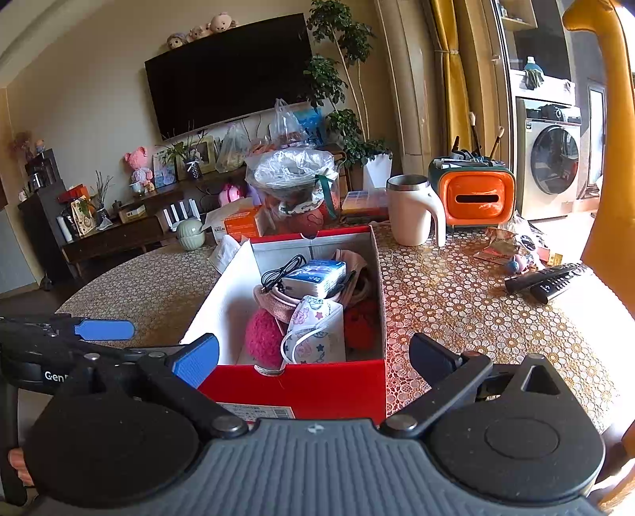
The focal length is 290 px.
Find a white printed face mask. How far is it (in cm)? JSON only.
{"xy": [314, 339], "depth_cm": 30.8}
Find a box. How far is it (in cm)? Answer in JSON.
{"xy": [347, 389], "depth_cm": 22.5}
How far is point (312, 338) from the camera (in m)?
0.307
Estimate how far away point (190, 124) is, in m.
1.658
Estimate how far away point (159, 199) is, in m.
1.682
